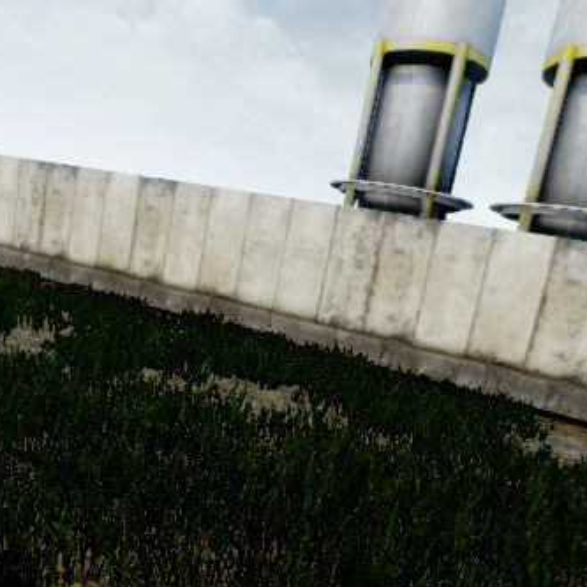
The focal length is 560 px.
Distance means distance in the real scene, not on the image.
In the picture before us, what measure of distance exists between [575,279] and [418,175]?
8567mm

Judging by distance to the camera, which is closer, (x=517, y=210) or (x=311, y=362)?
(x=311, y=362)

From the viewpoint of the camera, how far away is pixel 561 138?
18.3 metres

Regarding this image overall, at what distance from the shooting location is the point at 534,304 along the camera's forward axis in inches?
494

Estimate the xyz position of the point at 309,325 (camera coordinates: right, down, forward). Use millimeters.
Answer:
(387, 850, 14457)

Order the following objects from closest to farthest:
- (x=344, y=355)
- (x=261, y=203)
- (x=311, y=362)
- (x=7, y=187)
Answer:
(x=311, y=362) → (x=344, y=355) → (x=261, y=203) → (x=7, y=187)

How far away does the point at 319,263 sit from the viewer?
14390 mm

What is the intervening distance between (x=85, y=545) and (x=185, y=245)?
12344mm

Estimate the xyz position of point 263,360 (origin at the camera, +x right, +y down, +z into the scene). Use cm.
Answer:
(-59, 132, 1080)

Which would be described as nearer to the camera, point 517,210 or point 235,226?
point 235,226

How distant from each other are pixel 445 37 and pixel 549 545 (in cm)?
1730

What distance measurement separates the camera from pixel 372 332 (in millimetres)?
13878

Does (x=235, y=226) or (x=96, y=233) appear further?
(x=96, y=233)

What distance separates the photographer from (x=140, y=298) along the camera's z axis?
16220 millimetres

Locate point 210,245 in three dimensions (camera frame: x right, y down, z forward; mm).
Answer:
(-2304, -1270, 15587)

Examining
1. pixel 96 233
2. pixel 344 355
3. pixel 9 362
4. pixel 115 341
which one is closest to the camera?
pixel 9 362

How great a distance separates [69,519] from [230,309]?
1139cm

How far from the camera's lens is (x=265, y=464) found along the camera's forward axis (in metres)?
6.14

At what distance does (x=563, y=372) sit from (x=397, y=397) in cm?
426

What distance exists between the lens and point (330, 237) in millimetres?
14279

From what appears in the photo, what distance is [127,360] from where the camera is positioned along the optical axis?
376 inches

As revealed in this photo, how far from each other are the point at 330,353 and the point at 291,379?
254 centimetres

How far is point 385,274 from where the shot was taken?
13.8 metres
